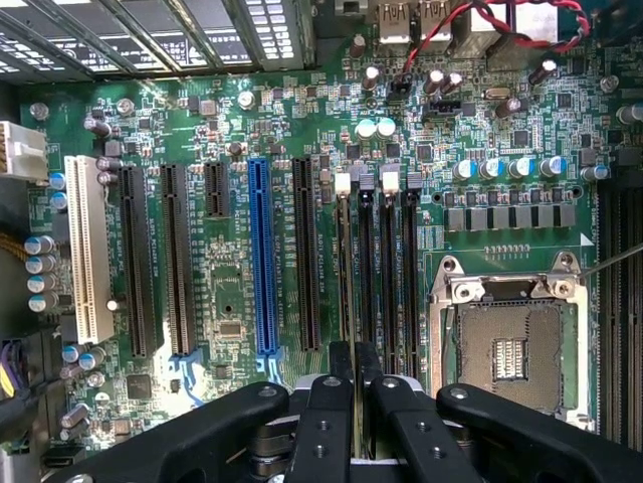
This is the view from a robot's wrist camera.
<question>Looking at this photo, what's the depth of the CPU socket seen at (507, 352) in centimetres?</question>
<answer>19.0</answer>
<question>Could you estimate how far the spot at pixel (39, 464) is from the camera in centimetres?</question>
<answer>19.0</answer>
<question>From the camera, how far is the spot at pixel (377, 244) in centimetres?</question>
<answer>18.9</answer>
